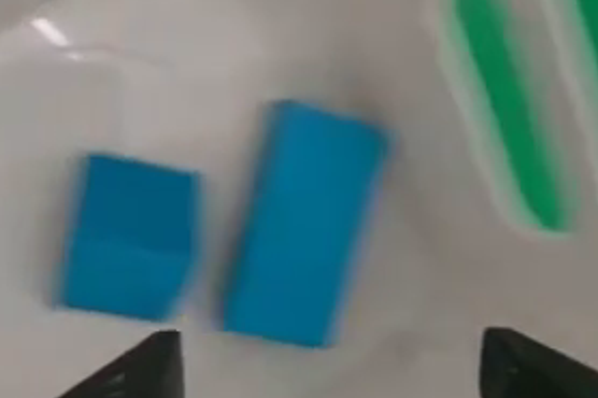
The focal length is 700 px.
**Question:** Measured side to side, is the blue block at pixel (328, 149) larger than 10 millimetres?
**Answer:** yes

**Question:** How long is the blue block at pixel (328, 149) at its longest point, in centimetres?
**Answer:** 5.9 centimetres

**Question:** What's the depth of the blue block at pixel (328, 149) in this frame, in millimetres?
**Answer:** 175 millimetres

